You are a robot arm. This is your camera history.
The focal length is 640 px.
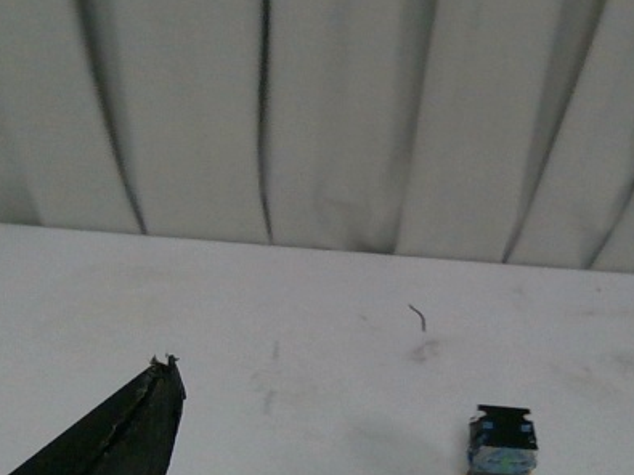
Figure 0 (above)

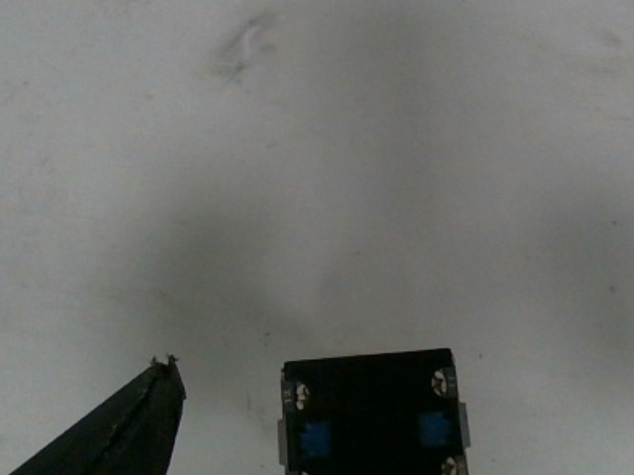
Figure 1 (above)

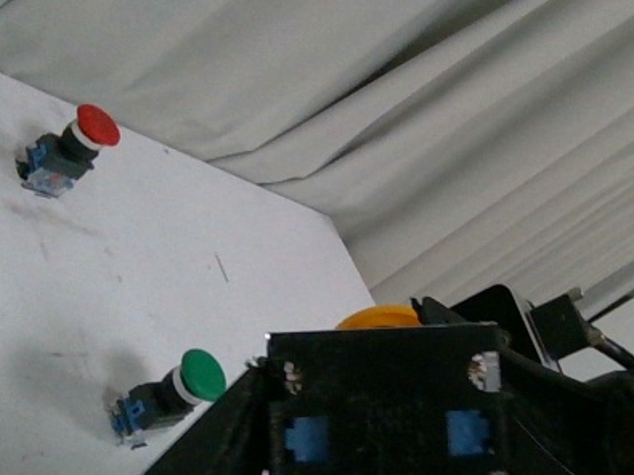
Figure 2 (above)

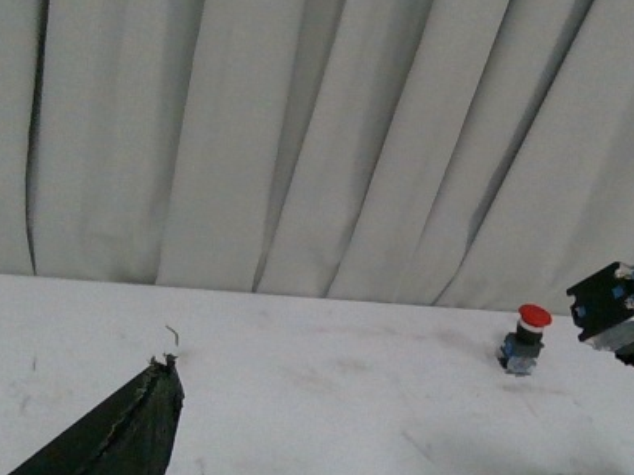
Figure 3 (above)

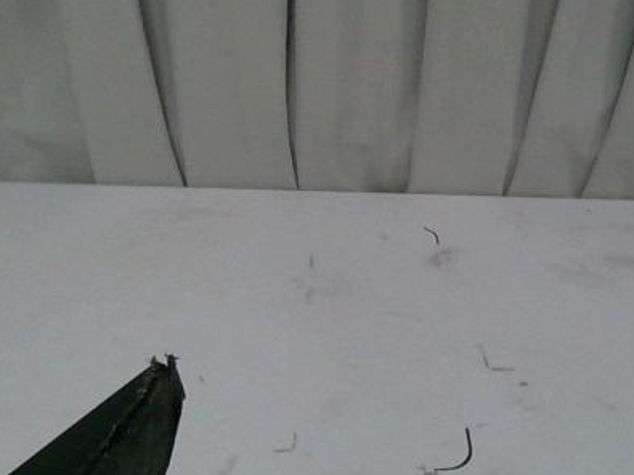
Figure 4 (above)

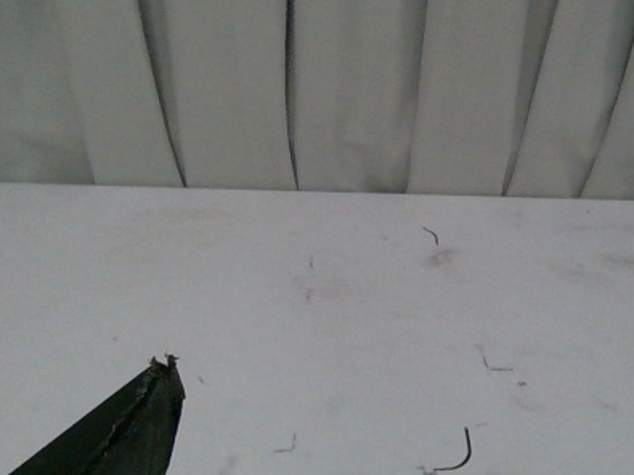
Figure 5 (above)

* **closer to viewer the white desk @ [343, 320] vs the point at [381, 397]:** The point at [381, 397]
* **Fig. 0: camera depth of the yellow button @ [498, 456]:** 35 cm
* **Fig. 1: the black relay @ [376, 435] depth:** 12 cm
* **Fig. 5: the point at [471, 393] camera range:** 45 cm
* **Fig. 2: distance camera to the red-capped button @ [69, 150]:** 50 cm
